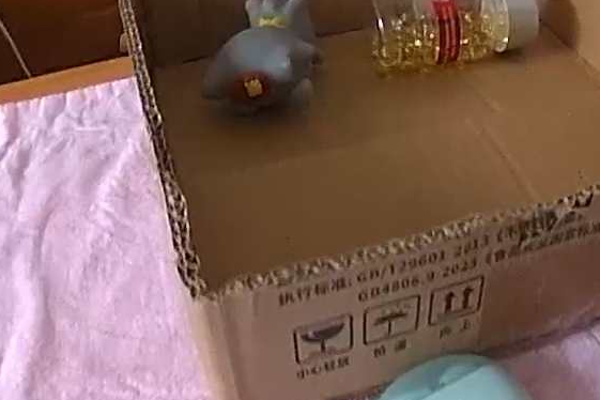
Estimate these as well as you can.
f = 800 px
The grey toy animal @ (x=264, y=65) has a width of 0.052 metres.
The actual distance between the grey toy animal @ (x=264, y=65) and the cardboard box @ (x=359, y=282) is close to 0.161 metres.
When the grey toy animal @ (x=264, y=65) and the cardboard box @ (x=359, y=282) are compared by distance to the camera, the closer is the cardboard box.
